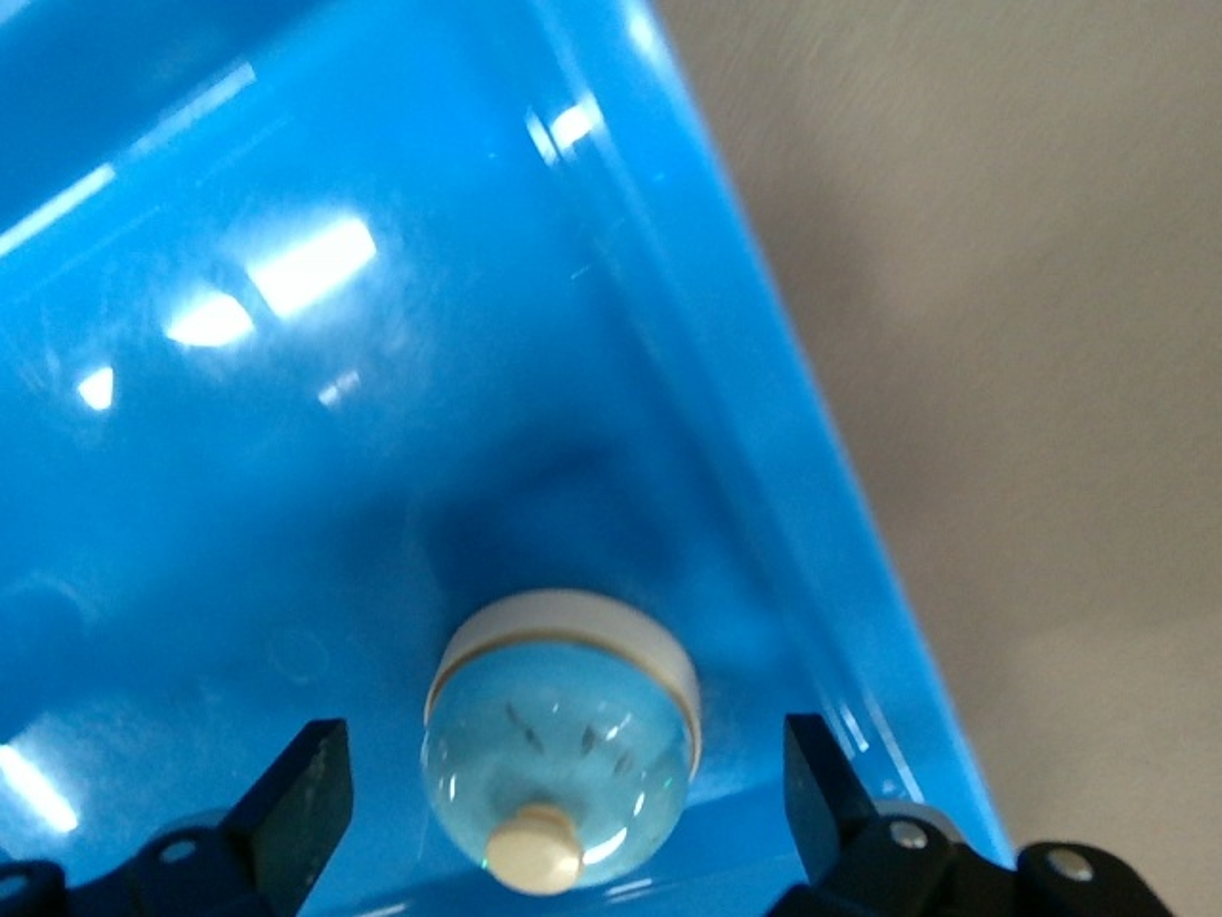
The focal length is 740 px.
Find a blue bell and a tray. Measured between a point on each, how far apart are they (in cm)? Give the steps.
Blue bell: at (556, 736), depth ≈ 14.5 cm
Tray: at (287, 480), depth ≈ 16.2 cm
Gap across the image ≈ 7.9 cm
Depth gap = 16.2 − 14.5 = 1.7 cm
Distance = √(gap across the image² + depth gap²) = √(7.9² + 1.7²) = 8.1 cm
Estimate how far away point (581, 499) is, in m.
0.157
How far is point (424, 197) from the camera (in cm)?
13.4
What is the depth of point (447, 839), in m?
0.207
